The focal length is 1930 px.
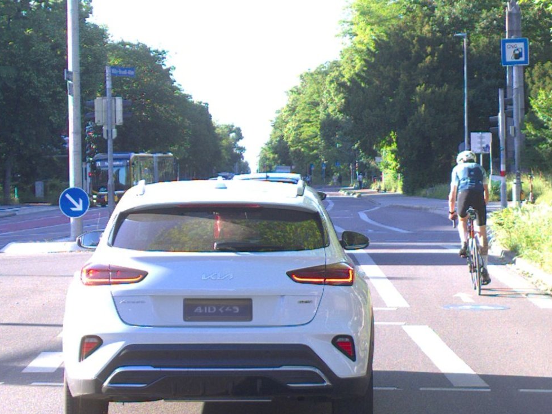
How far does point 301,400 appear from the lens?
10.3 meters

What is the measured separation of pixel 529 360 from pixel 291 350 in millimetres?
5845

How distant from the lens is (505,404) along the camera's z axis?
13017 mm

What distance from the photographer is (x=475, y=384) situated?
1402 cm

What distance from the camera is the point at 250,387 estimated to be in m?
10.3

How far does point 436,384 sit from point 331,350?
12.3 feet

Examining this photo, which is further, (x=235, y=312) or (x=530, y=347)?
(x=530, y=347)

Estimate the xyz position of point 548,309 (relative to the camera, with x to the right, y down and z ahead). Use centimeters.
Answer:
(298, 112, 2108)

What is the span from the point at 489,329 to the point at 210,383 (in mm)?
8760

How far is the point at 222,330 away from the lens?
403 inches

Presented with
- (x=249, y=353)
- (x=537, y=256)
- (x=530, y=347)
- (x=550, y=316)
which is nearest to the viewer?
(x=249, y=353)

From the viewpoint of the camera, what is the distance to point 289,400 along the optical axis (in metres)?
10.4

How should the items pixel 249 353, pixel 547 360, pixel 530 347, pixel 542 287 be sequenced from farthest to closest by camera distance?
pixel 542 287, pixel 530 347, pixel 547 360, pixel 249 353

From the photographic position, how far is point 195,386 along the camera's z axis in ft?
33.8

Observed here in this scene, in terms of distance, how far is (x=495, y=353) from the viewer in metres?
16.3

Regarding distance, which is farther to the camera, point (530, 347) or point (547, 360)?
point (530, 347)

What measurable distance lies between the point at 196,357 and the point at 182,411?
13.8 inches

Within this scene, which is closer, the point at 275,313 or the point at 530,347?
the point at 275,313

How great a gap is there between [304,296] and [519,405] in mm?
3012

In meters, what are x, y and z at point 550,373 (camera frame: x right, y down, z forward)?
(2.12, 1.28, 14.87)

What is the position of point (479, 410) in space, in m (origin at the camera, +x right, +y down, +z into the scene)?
(1.33, 1.33, 12.62)

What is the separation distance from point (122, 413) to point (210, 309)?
3.25 feet

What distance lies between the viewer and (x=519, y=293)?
78.8ft
